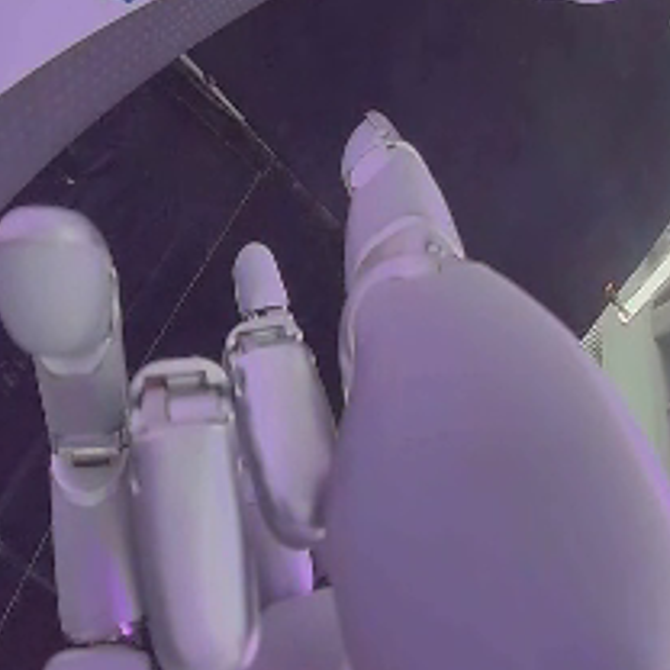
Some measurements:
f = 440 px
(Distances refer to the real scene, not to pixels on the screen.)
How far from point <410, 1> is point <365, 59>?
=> 15.2cm
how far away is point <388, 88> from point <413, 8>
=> 16.6cm
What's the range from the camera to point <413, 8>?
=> 87.8cm
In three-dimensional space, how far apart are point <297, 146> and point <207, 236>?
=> 28.6cm
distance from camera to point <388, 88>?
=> 95.6cm
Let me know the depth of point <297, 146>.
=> 98.7cm
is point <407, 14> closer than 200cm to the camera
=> yes
